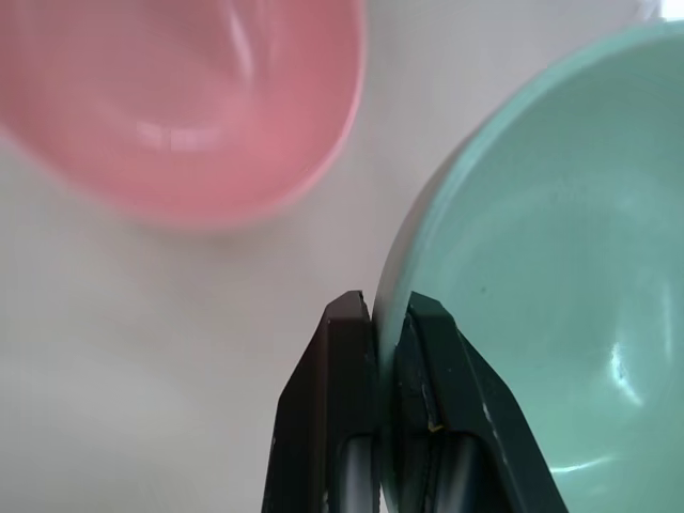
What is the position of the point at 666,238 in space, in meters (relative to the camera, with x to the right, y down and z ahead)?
(0.103, -0.005, 0.130)

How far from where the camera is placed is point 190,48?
0.622ft

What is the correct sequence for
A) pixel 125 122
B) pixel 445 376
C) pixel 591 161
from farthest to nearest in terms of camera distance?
pixel 125 122 → pixel 591 161 → pixel 445 376

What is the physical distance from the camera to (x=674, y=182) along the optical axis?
0.407 ft

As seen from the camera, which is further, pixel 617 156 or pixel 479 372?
pixel 617 156

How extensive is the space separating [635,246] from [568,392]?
0.164 ft

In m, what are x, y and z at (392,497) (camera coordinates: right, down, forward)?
(0.010, 0.041, 0.071)

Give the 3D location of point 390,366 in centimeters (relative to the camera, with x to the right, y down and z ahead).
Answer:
(0.9, 1.9, 7.2)

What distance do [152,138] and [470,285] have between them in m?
0.15

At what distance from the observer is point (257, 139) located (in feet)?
0.69

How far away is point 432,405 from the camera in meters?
0.06

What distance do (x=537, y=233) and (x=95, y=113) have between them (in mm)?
169

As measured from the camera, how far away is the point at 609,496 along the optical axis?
5.19 inches

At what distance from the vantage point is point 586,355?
130mm

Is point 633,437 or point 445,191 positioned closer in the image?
point 445,191

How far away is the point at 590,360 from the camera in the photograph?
0.13 meters

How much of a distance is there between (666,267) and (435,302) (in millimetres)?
102

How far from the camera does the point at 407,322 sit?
0.07m

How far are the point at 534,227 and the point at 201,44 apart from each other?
0.543ft

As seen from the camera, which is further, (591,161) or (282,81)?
(282,81)

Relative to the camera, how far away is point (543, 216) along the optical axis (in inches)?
4.65

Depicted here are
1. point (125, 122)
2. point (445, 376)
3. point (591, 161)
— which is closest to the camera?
point (445, 376)

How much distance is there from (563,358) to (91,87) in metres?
0.20
